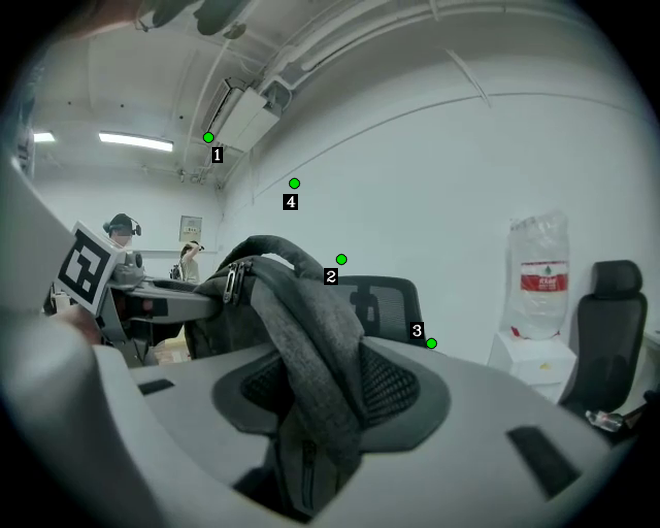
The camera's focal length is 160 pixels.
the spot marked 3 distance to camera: 62.2 cm
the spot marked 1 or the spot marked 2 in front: The spot marked 2
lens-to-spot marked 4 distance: 125.4 cm
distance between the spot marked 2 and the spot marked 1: 260.6 cm
